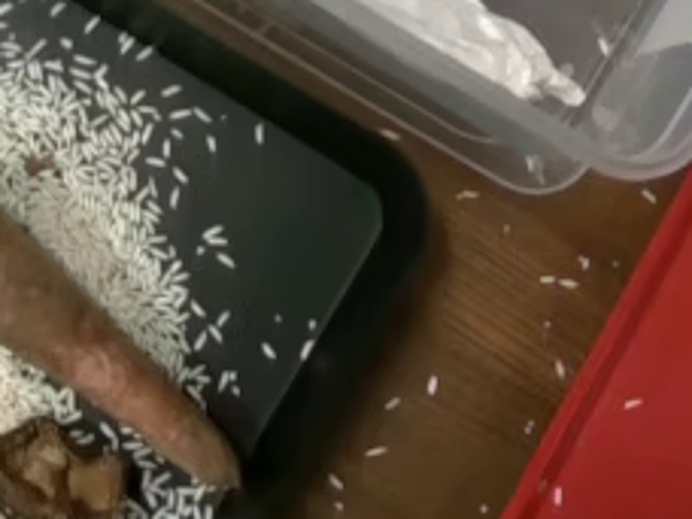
What's the depth to the spot at x=332, y=332?

32.9 cm

What's the depth to the spot at x=541, y=301?

33.6 cm

What's the depth to the spot at x=159, y=478?

32.5 cm

What's the depth to the spot at x=74, y=277?

32.3 cm

What's the depth to the spot at x=365, y=350?

32.6 cm

What's the depth to the spot at x=314, y=37?

32.2 cm

What distance separates the spot at x=150, y=468 from the camera?

32.5 cm

How long would a straight line from the spot at x=74, y=277 to the spot at x=365, y=350 be?

9.6 cm

